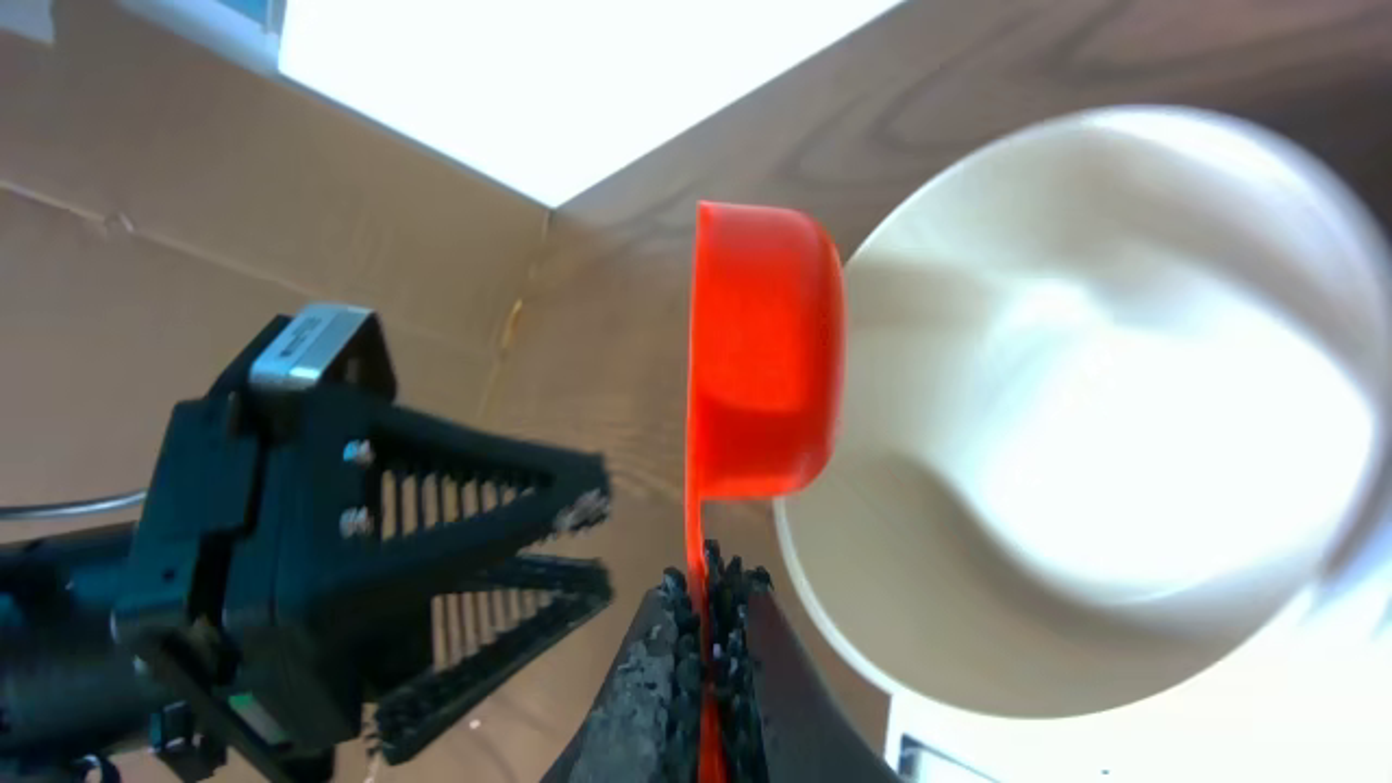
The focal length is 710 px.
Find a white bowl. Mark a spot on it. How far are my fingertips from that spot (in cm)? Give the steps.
Where the fingertips would meet: at (688, 647), depth ≈ 9.5 cm
White bowl: at (1079, 507), depth ≈ 22.2 cm
Ahead = object depth − fingertip depth = 22.2 − 9.5 = 12.7 cm
Right of the fingertips ≈ 12.3 cm
Down from the fingertips ≈ 0.3 cm
Total distance = √(ahead² + right² + down²) = √(12.7² + 12.3² + 0.3²) = 17.7 cm
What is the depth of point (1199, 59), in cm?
28.1
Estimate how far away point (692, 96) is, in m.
0.616
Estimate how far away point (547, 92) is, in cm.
67.0
